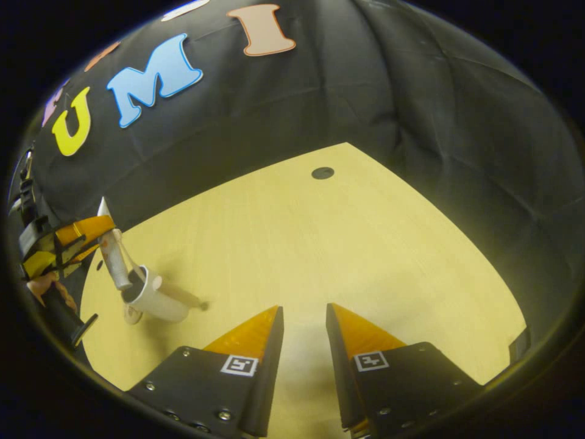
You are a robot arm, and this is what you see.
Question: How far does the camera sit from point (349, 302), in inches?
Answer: 8.7

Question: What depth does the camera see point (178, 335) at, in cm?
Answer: 23.0

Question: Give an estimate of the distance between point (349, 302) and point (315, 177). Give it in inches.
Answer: 13.2

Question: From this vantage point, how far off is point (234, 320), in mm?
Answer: 239

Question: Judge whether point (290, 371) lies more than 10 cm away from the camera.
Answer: Yes.

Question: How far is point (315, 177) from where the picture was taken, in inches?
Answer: 18.1

